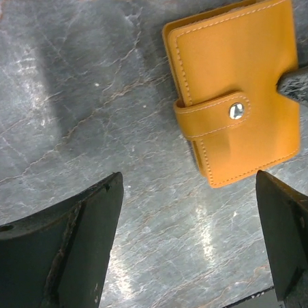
the card holder at pixel (236,63) lateral offset from jaws - 2.7 centimeters right
end effector to the card holder at pixel (236,63) axial - 4.7 centimeters
